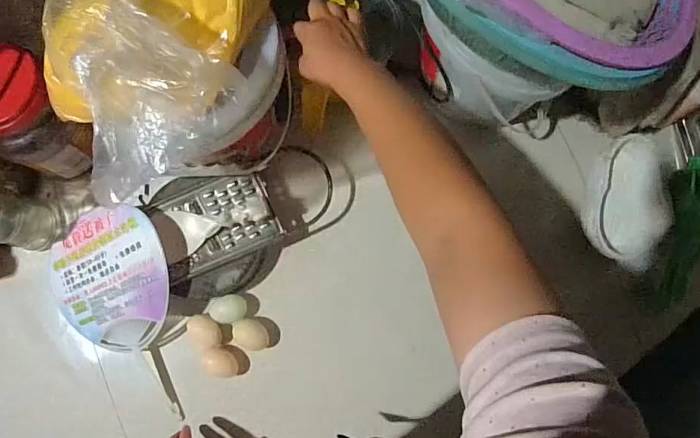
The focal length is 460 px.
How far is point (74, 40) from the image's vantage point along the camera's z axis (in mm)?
325

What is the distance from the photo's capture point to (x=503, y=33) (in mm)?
317

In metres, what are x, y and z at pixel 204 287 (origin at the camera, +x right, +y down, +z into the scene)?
(-0.183, 0.090, 0.568)

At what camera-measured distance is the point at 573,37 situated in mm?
307

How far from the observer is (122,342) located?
0.555m

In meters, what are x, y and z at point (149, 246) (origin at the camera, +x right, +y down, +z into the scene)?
(-0.243, 0.039, 0.529)

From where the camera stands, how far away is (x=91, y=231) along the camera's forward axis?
0.554 m

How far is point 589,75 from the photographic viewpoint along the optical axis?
327 millimetres

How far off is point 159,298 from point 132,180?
210mm

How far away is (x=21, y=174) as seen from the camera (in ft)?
1.776

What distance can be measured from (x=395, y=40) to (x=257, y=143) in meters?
0.230

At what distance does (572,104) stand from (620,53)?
0.392 meters

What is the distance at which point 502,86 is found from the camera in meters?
0.487

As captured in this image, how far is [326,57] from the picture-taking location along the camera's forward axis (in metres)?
0.449

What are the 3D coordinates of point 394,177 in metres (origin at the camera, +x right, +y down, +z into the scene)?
(0.037, -0.034, 0.383)
